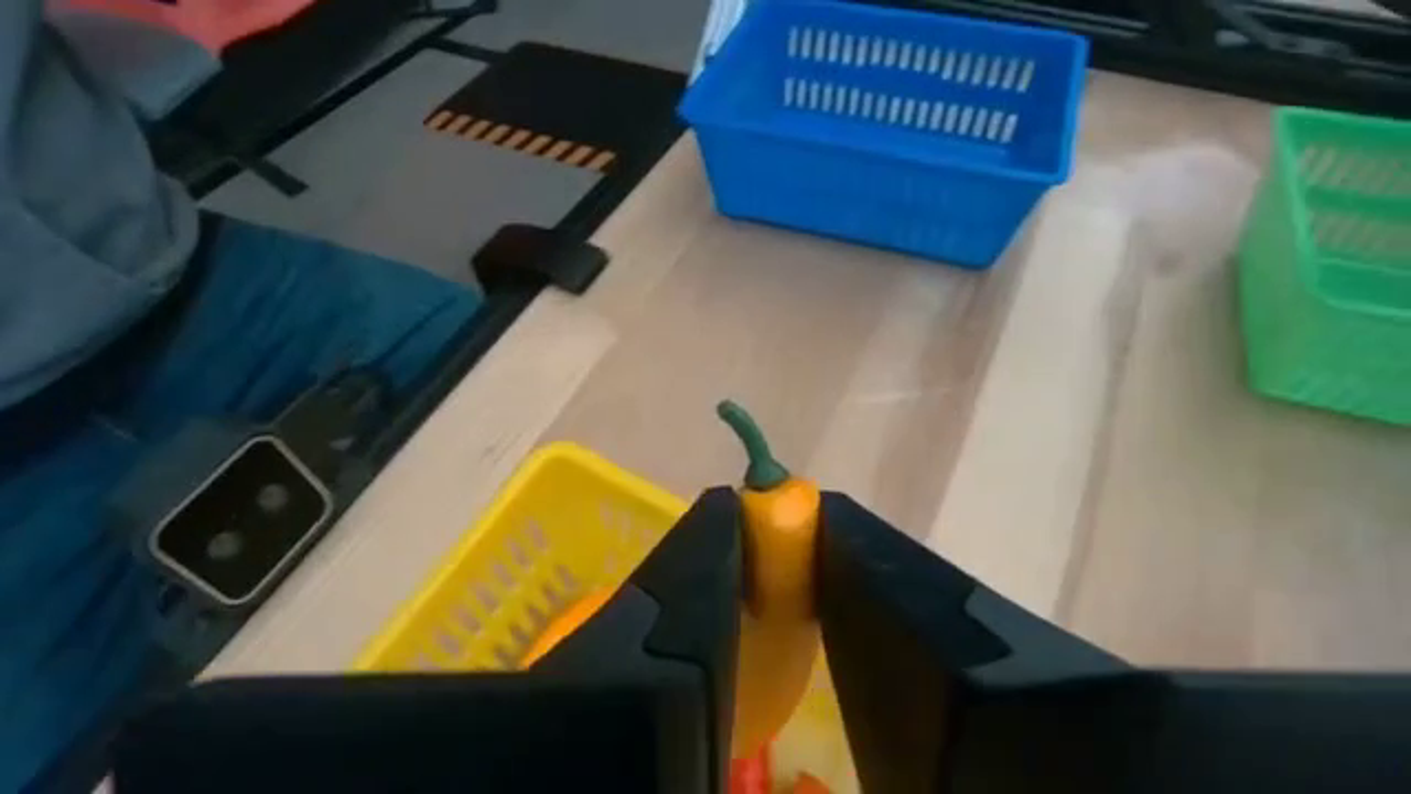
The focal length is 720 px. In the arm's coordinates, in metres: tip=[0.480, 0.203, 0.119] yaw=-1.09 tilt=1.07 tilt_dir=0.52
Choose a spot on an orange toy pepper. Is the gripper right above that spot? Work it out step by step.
Orange toy pepper: at (777, 526)
Going straight down, the gripper lands at: (776, 522)
Error right in the image ~ 0.000 m
Error up in the image ~ -0.007 m
Image right, in the arm's axes = (cos(yaw), sin(yaw)) = (cos(-1.09), sin(-1.09)) = (0.462, -0.887)
Image up, in the arm's axes = (-sin(yaw), cos(yaw)) = (0.887, 0.462)
Move = error right * image right + error up * image up = 0.000 * (0.462, -0.887) + (-0.007) * (0.887, 0.462) = (-0.006, -0.003) m
New position = tip + move = (0.480, 0.203) + (-0.006, -0.003) = (0.474, 0.200) m
Distance to move = sqrt((-0.006)**2 + (-0.003)**2) = 0.007 m
Lined up (within 0.02 m)? 0.007 < 0.02, so yes
